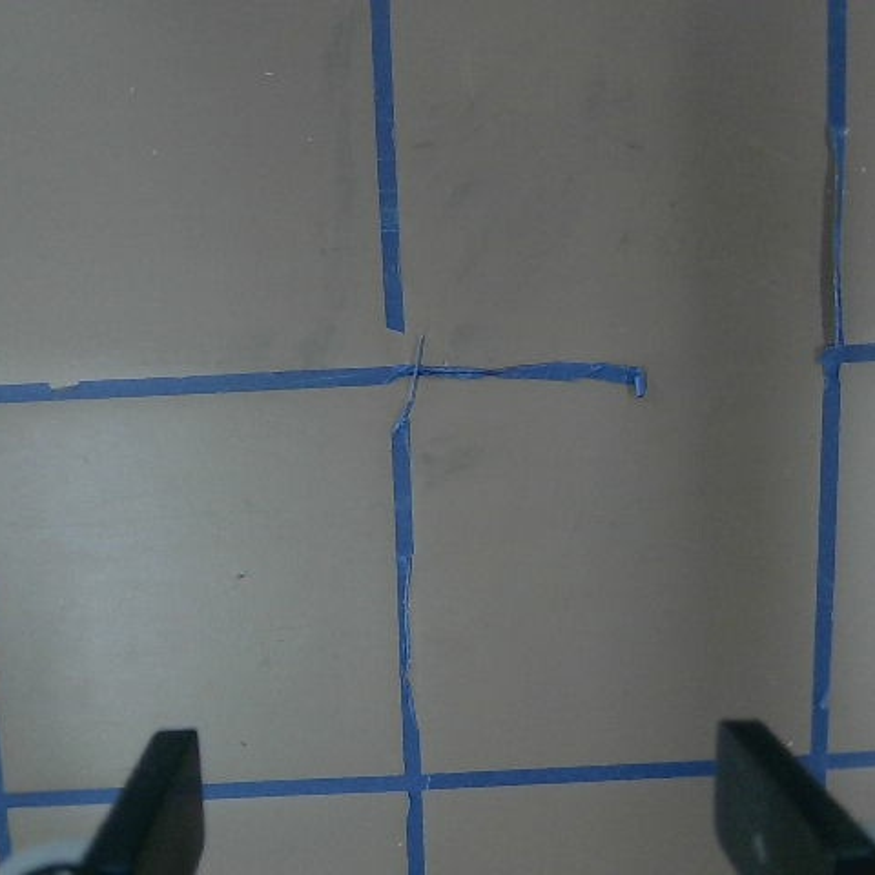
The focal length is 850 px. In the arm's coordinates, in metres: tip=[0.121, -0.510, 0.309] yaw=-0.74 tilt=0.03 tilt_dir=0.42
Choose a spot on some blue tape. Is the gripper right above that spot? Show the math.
Blue tape: at (380, 77)
Where the gripper would land: (410, 501)
Offset right in the image: about -0.011 m
Offset up in the image: about 0.226 m
Image right, in the arm's axes = (cos(yaw), sin(yaw)) = (cos(-0.74), sin(-0.74)) = (0.738, -0.674)
Image up, in the arm's axes = (-sin(yaw), cos(yaw)) = (0.674, 0.738)
Move = offset right * image right + offset up * image up = -0.011 * (0.738, -0.674) + 0.226 * (0.674, 0.738) = (0.144, 0.174) m
Goal = tip + move = (0.121, -0.510) + (0.144, 0.174) = (0.265, -0.336) m
Length of the move = sqrt(0.144^2 + 0.174^2) = 0.226 m
Lined up (within 0.02 m)? 0.226 >= 0.02, so no
